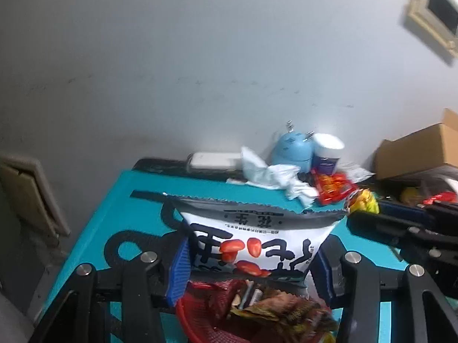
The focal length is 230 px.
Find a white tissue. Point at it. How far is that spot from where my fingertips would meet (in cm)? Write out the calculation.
Where the fingertips would meet: pixel (247, 214), depth ~ 13.1 cm
White tissue: pixel (275, 177), depth ~ 45.9 cm
Ahead = object depth - fingertip depth = 45.9 - 13.1 = 32.8 cm
Right of the fingertips ~ 5.6 cm
Down from the fingertips ~ 1.2 cm
Straight-line distance = sqrt(ahead**2 + right**2 + down**2) = sqrt(32.8**2 + 5.6**2 + 1.2**2) = 33.3 cm
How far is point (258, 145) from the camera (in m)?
0.537
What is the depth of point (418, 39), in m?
0.401
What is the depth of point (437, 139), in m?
0.346
